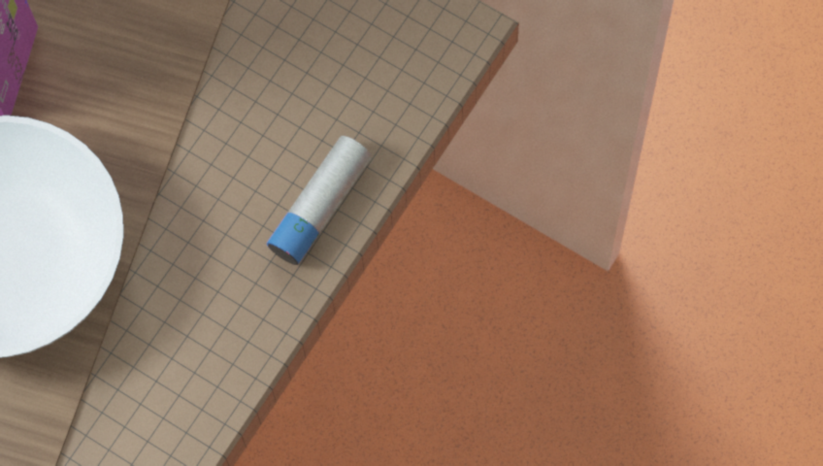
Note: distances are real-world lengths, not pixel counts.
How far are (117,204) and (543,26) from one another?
1.929 feet

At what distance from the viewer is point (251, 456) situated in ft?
6.22

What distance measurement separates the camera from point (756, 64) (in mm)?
2006

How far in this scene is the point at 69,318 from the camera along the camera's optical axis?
3.408 feet

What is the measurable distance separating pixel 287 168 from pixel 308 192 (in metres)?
0.03

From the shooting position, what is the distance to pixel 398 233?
1.96 m

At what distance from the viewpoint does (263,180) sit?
108.3 cm

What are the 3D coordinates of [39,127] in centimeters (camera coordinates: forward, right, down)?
(105.3, -17.7, -5.0)

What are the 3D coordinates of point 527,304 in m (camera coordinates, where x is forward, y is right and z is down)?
(1.936, 0.101, 0.062)

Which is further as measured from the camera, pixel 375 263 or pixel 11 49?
pixel 375 263

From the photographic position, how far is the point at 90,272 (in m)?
1.05

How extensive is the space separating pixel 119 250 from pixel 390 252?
3.049 ft

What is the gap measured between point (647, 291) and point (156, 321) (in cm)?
93.7

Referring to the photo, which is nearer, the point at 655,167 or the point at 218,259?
the point at 218,259

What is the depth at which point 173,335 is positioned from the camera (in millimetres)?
1058

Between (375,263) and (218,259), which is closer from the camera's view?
(218,259)

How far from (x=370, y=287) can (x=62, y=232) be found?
34.89 inches

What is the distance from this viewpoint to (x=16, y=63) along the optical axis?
1085mm

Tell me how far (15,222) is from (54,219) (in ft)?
0.06

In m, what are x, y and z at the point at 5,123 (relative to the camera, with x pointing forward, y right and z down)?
(1.056, -0.193, -0.052)

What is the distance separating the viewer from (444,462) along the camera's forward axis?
1.89 meters
